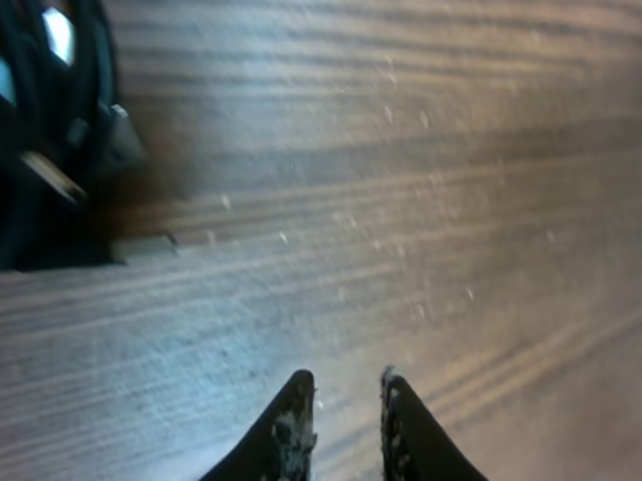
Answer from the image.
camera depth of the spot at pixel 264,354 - 14 cm.
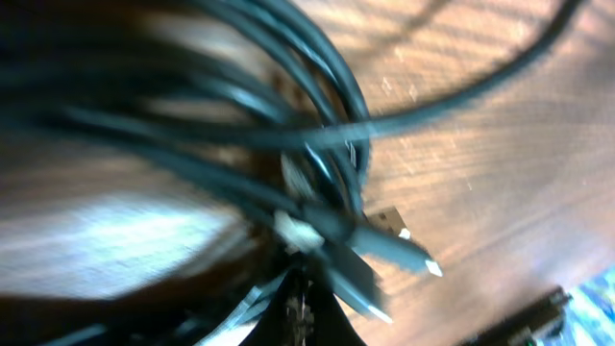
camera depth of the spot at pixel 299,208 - 8 cm.
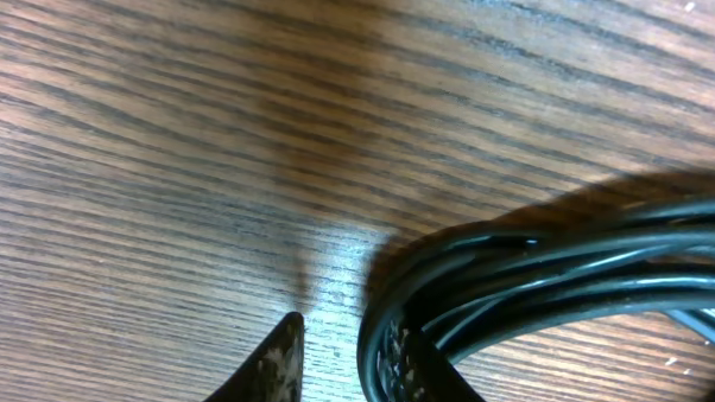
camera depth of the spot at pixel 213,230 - 9 cm.
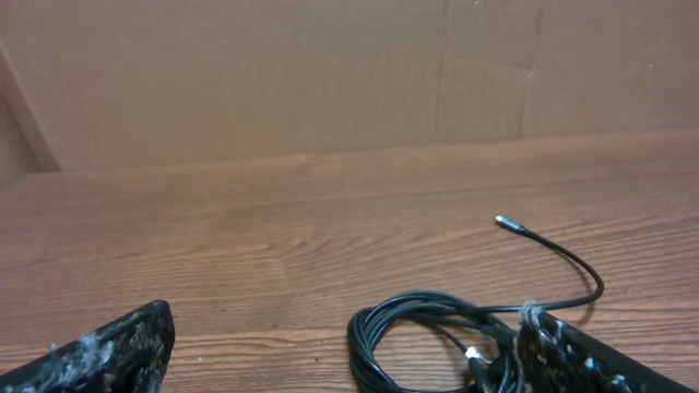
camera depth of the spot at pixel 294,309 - 32 cm.
